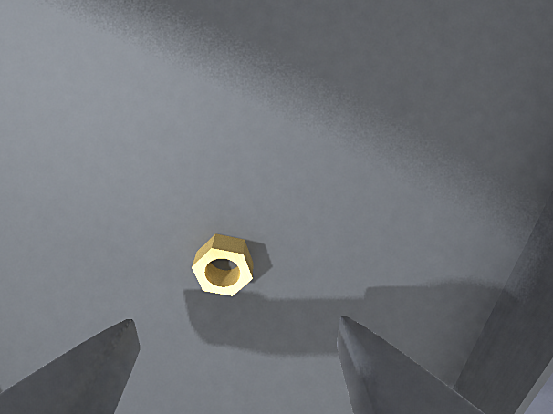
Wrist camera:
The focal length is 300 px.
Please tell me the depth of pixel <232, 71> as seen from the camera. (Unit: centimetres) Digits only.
9.0
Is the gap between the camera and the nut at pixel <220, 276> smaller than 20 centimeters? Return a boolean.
true
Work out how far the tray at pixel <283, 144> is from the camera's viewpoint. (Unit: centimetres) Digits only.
10.0
